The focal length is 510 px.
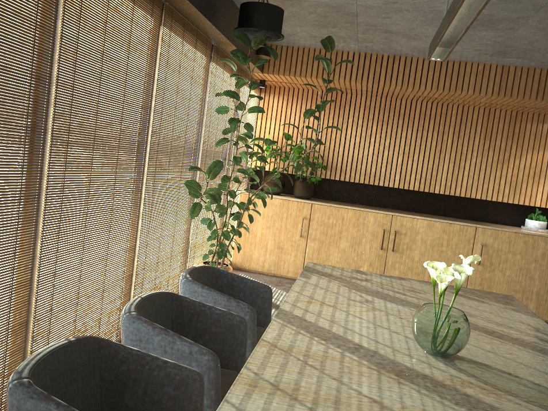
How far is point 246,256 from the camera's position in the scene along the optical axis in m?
8.24

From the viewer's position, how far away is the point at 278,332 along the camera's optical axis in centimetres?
272

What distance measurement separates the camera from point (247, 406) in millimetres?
1875

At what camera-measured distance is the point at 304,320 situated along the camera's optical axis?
2995 mm

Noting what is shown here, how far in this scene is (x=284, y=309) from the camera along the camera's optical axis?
316 centimetres

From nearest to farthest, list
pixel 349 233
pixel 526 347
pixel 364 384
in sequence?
pixel 364 384 → pixel 526 347 → pixel 349 233

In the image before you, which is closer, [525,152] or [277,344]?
[277,344]

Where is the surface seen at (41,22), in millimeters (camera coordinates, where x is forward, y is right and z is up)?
(2851, -1310, 1032)

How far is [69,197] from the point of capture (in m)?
3.39

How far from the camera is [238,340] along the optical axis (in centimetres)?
320

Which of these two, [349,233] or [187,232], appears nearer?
[187,232]

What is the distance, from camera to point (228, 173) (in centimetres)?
737

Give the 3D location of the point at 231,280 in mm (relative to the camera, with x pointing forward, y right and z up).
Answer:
(4106, -345, -601)

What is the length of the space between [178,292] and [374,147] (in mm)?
4326

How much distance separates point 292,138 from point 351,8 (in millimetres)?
3630

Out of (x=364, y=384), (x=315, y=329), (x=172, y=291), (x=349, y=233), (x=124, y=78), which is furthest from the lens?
(x=349, y=233)

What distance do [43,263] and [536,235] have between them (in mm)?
6785

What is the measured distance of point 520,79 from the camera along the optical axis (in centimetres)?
691

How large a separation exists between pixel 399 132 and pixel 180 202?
167 inches

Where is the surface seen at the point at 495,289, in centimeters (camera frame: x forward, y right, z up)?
(762, 328, -124)

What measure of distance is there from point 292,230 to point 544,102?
3966mm

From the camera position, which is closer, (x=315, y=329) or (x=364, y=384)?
(x=364, y=384)

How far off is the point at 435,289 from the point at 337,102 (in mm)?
4742
